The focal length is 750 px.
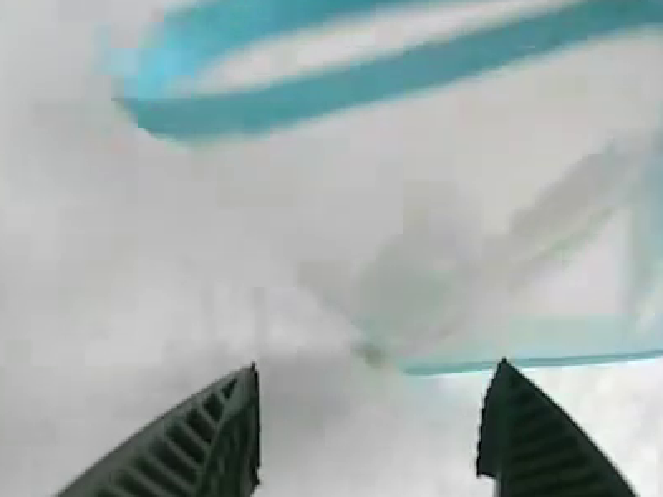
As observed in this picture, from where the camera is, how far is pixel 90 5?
43.0cm

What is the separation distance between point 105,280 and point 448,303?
0.534ft

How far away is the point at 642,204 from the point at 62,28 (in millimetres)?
335

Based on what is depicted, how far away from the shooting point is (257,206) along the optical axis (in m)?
0.376

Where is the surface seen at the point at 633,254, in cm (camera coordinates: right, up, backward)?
(15.5, -0.3, -39.3)

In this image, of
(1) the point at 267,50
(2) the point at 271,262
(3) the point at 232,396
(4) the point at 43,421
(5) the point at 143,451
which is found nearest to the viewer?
(5) the point at 143,451

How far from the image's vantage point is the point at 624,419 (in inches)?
13.65

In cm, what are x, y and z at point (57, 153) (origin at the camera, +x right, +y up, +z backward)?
(-14.0, 4.9, -37.6)

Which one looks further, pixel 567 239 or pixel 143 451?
pixel 567 239

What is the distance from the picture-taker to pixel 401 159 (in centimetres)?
40.4

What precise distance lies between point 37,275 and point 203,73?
0.486ft

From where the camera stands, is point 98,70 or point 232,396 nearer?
point 232,396

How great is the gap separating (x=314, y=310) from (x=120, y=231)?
0.102 meters

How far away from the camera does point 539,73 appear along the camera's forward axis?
45.1 cm

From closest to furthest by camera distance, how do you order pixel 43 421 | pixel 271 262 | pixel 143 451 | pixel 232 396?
1. pixel 143 451
2. pixel 232 396
3. pixel 43 421
4. pixel 271 262

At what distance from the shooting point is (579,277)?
1.252 ft

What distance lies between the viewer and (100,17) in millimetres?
426

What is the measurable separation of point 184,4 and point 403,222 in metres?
0.191

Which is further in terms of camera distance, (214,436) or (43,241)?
(43,241)

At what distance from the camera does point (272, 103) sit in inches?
16.17

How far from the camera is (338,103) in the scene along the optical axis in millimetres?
418

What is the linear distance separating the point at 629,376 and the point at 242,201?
0.664 ft

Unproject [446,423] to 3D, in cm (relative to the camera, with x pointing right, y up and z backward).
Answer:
(5.1, -7.7, -33.4)
